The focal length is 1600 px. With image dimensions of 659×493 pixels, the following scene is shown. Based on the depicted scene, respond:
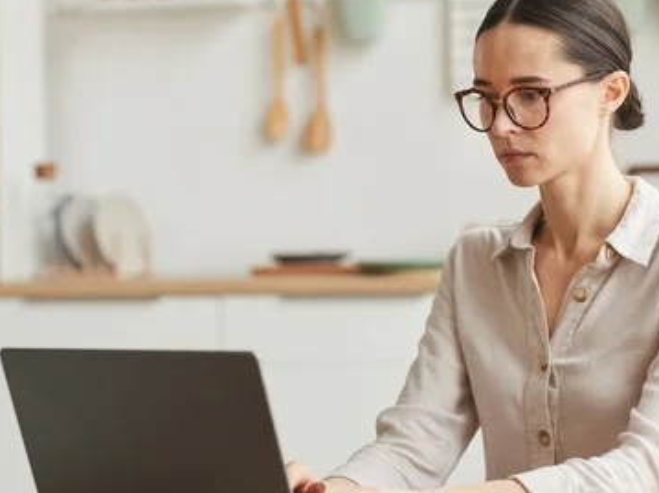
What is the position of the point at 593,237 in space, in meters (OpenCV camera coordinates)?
(0.35, -0.01, 2.15)

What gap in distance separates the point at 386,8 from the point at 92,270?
3.64ft

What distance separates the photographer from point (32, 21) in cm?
455

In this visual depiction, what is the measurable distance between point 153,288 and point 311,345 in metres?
0.42

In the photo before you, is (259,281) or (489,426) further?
(259,281)

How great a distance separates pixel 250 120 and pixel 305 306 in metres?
0.81

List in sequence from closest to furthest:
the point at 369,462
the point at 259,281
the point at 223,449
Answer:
the point at 223,449, the point at 369,462, the point at 259,281

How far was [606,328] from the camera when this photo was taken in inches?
81.8

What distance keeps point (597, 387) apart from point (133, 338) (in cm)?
217

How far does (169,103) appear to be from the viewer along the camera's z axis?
4.63 metres

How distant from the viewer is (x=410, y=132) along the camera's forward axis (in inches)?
179

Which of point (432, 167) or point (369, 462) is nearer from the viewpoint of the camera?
point (369, 462)

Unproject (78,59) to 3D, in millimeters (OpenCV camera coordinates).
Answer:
(-738, -550, 4678)

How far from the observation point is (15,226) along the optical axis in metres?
4.34

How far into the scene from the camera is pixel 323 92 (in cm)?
456

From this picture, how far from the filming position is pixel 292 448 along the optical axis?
4.02 m

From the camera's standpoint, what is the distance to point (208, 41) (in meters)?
4.62

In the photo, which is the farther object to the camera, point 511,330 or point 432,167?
point 432,167

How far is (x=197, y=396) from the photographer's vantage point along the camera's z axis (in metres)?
1.52

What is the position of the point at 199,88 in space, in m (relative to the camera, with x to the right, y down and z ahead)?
(-0.38, -0.46, 4.62)

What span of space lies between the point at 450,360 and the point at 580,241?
24 centimetres

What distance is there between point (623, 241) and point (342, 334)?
77.0 inches

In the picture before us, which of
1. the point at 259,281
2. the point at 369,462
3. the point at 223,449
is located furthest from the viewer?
the point at 259,281
